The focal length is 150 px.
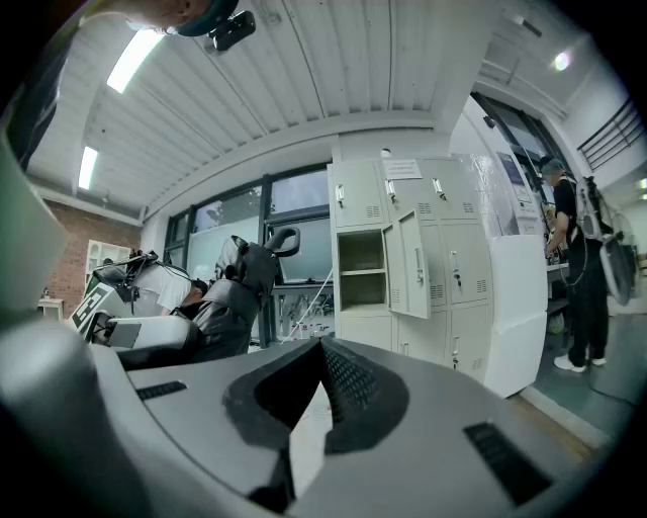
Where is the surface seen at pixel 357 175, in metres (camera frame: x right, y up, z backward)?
(0.202, 0.502, -0.843)

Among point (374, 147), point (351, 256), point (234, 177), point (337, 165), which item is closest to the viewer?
point (337, 165)

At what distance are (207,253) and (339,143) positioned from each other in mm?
2327

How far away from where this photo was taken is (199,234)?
211.2cm

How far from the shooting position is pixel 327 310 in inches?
66.71

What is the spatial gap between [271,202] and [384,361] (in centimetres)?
211.3

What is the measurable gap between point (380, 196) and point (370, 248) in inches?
17.30

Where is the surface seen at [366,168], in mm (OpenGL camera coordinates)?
(261, 553, -838)

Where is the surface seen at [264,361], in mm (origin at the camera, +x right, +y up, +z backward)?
(-31, -53, -67)

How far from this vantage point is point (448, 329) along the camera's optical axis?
597 mm

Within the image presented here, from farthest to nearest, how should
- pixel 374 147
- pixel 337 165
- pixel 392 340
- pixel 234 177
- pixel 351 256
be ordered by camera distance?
pixel 234 177 > pixel 374 147 > pixel 351 256 > pixel 337 165 > pixel 392 340

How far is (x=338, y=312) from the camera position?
2.447 ft

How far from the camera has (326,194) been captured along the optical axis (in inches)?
68.26

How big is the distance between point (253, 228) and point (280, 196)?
541mm

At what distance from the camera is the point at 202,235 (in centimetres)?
208.6

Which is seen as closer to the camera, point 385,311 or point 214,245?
point 385,311

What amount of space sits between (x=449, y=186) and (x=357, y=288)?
92.2 centimetres

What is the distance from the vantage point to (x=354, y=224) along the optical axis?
2.626 ft

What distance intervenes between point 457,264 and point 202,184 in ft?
10.18

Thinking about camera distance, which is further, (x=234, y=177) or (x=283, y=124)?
(x=234, y=177)

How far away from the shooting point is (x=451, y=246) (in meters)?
0.66

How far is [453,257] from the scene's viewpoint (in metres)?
0.65
